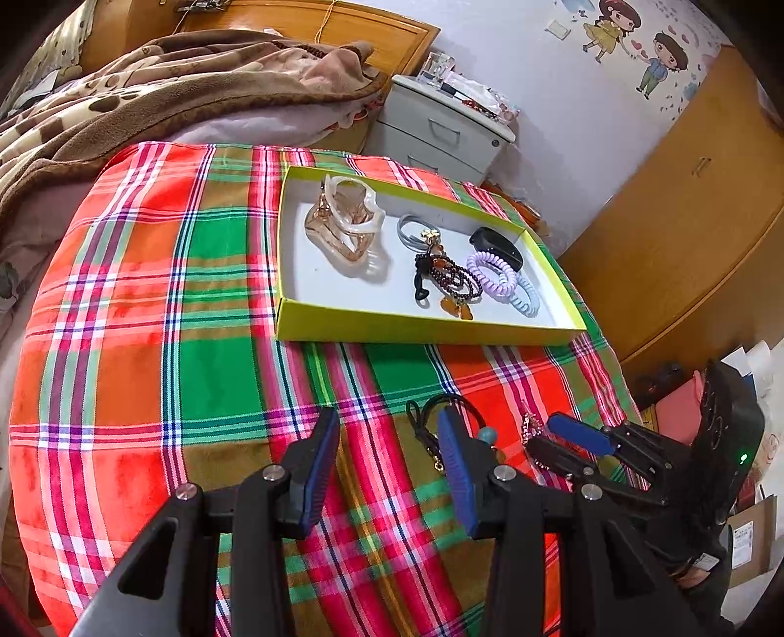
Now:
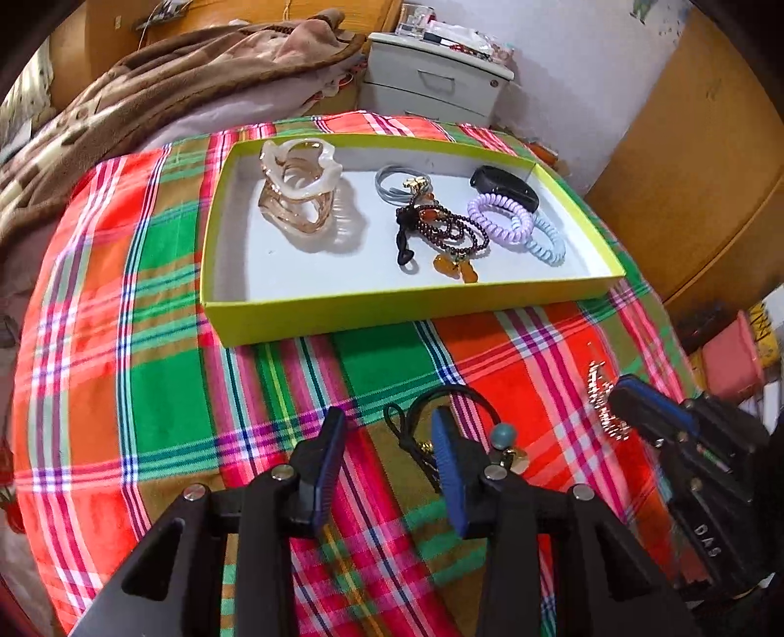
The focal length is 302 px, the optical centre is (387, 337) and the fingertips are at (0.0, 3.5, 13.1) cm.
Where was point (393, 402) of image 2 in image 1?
[412, 400]
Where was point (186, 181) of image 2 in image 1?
[233, 185]
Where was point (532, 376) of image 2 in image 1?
[507, 397]
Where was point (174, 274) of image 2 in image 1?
[226, 268]
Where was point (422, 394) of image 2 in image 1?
[432, 397]
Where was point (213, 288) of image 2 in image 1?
[280, 289]
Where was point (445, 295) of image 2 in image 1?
[450, 326]
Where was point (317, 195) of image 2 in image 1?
[365, 233]
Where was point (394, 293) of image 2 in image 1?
[415, 319]
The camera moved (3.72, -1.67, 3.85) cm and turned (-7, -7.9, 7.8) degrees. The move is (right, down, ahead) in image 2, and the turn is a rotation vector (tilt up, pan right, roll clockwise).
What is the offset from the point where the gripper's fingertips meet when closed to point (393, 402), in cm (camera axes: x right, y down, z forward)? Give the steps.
In image 1: (412, 400)
Lens distortion: small
With the camera's turn undone = (412, 400) rotated by (7, 7.9, -7.8) degrees = (460, 356)
Shift in x = 460 - 393 = 67 px
Pixels from centre = 460 - 387 = 73 px
Depth = (focal length * move right - pixels from centre * move ahead) / shift = (302 * 3.72 - 73 * 3.85) / 67 = (1123.44 - 281.05) / 67 = 842.39 / 67 = 12.6 cm
Right of the camera = (x - centre x) * depth / focal length = (393 - 387) * 12.6 / 302 = 0.3 cm
Down from the camera = (y - centre y) * depth / focal length = (402 - 337) * 12.6 / 302 = 2.7 cm
From the fingertips = (right, down, depth) - fingertips = (0.3, 2.7, 12.6) - (0.0, 3.5, 13.1) = (0.3, -0.8, -0.5) cm
Between the fingers? yes
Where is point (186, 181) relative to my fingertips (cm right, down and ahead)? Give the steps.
In image 1: (233, 185)
Lens distortion: too large to triangulate
Estimated depth ~ 17.7 cm
Right of the camera ~ -16.0 cm
Down from the camera ~ -12.5 cm
From the fingertips = (right, down, depth) - fingertips = (-16.0, -12.5, 17.7) - (0.0, 3.5, 13.1) = (-16.0, -16.0, 4.6) cm
Between the fingers? no
